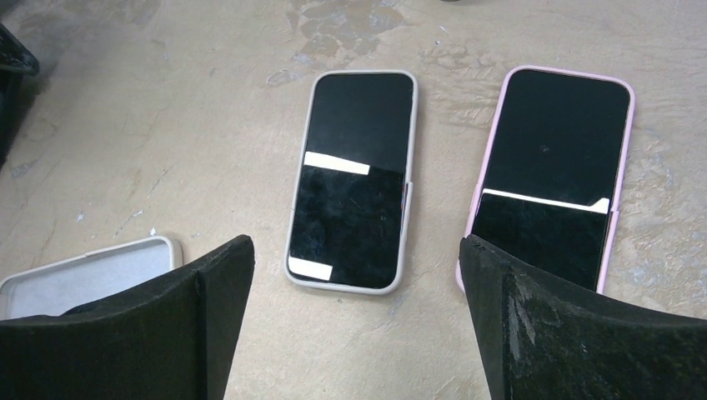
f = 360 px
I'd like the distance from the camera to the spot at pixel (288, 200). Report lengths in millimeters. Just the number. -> 252
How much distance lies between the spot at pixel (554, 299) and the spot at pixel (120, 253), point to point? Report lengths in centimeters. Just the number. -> 29
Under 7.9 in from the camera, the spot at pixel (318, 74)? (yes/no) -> no
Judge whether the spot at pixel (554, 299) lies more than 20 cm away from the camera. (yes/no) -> no
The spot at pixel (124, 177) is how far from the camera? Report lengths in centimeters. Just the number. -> 29
